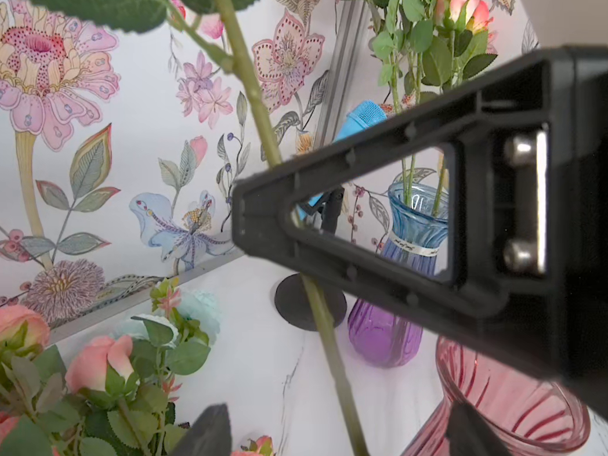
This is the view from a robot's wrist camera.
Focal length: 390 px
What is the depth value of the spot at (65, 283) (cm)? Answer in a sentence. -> The spot at (65, 283) has a depth from the camera of 49.9 cm.
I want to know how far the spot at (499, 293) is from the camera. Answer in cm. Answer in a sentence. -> From the look of it, the spot at (499, 293) is 8.0 cm from the camera.
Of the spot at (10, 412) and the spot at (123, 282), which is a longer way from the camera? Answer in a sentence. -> For the spot at (10, 412) versus the spot at (123, 282), the deeper object is the spot at (123, 282).
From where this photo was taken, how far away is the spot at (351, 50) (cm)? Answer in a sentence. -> The picture puts the spot at (351, 50) at a depth of 69.7 cm.
